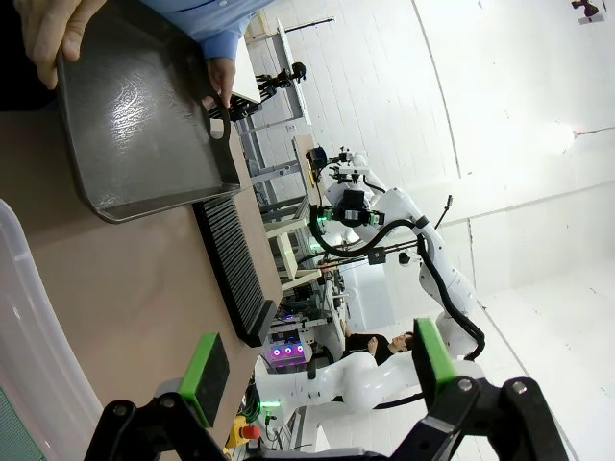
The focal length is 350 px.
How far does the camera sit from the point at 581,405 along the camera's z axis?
2.330 meters

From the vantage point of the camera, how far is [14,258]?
0.180m

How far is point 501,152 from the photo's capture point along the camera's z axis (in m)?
4.000

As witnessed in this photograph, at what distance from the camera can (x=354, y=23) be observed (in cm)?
376.3

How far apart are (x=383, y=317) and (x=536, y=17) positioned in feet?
14.572

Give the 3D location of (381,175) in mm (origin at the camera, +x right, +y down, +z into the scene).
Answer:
(934, -766, 4299)

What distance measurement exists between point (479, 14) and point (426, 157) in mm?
2120

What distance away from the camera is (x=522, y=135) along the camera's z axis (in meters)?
3.879

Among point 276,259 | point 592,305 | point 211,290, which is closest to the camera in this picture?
point 211,290

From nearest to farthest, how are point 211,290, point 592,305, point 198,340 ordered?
point 198,340, point 211,290, point 592,305

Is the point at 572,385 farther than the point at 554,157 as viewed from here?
No

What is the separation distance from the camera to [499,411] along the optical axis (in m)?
0.083

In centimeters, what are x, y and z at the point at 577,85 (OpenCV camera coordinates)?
(377.6, -209.8, 349.4)

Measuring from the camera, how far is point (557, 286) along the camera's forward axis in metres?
4.156

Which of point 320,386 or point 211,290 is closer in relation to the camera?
point 211,290

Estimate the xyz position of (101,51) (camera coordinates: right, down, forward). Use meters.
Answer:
(-0.242, -0.217, 0.318)

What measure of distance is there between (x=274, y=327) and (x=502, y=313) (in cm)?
319.2

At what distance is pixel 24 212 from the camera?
0.887ft

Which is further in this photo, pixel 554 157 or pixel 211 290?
pixel 554 157

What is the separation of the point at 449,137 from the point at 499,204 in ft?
3.773

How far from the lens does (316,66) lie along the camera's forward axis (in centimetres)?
399.3

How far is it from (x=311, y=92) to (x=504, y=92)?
2514mm

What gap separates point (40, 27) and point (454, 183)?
15.031 feet
